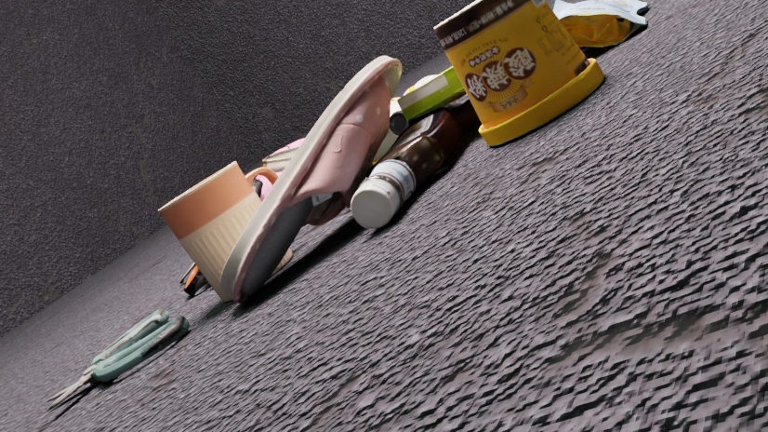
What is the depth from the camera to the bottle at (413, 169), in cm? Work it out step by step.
Edge pixels: (454, 117), (355, 221)
Physical size across the line of sight ≈ 12.8 cm
Size in the image = √((454 − 355)² + (221 − 117)²) = 144 px
Focal length ≈ 850 px
Distance from the camera = focal length × physical size ÷ size in the image = 850 × 12.8 ÷ 144 = 75.6 cm
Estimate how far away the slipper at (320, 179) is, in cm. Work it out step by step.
Edge pixels: (399, 60), (238, 302)
Physical size across the line of sight ≈ 26.3 cm
Size in the image = √((399 − 238)² + (302 − 60)²) = 291 px
Distance from the camera = focal length × physical size ÷ size in the image = 850 × 26.3 ÷ 291 = 76.8 cm
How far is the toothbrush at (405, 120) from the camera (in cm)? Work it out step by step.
Edge pixels: (389, 108), (437, 108)
Physical size across the line of sight ≈ 5.5 cm
Size in the image = 437 − 389 = 48 px
Distance from the camera = focal length × physical size ÷ size in the image = 850 × 5.5 ÷ 48 = 97.4 cm
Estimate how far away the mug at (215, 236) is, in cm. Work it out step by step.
Edge pixels: (271, 169), (215, 290)
Physical size across the line of sight ≈ 12.7 cm
Size in the image = √((271 − 215)² + (290 − 169)²) = 133 px
Distance from the camera = focal length × physical size ÷ size in the image = 850 × 12.7 ÷ 133 = 81.2 cm
